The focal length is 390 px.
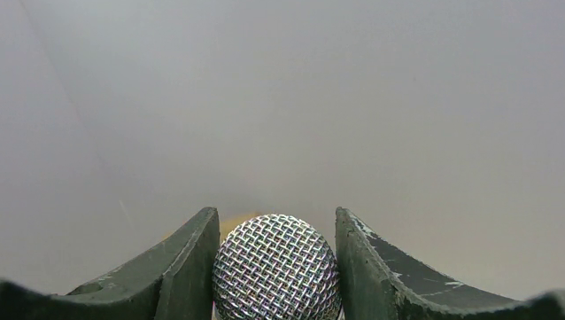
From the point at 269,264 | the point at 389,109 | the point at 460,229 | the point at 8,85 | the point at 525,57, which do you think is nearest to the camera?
the point at 269,264

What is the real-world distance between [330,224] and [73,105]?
2.061 feet

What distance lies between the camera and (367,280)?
91 mm

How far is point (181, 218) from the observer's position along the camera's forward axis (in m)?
0.913

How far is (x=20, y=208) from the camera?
2.522 ft

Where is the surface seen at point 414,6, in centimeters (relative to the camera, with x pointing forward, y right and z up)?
(49.4, 16.8, 19.5)

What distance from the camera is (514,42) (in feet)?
1.547

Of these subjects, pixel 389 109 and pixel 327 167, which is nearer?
pixel 389 109

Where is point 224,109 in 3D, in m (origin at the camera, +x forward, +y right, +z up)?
(0.702, -0.105, 0.091)

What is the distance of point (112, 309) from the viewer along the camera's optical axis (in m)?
0.056

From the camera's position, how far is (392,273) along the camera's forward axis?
8.2 cm

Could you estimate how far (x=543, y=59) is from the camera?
0.469m

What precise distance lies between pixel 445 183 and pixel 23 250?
2.673 ft

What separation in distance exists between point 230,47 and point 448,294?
61.0cm

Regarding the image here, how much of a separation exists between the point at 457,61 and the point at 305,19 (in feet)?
0.706

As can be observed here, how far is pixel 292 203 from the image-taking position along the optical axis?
2.461ft

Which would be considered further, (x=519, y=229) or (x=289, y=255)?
(x=519, y=229)

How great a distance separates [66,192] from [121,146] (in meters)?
0.159

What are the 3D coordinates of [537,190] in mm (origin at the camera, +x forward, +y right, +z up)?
(550, 368, -44)

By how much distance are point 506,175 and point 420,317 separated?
583 mm

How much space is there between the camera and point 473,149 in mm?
557

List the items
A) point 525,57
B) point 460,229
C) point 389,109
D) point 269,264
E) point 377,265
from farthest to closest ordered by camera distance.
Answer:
1. point 460,229
2. point 389,109
3. point 525,57
4. point 269,264
5. point 377,265

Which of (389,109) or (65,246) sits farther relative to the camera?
(65,246)
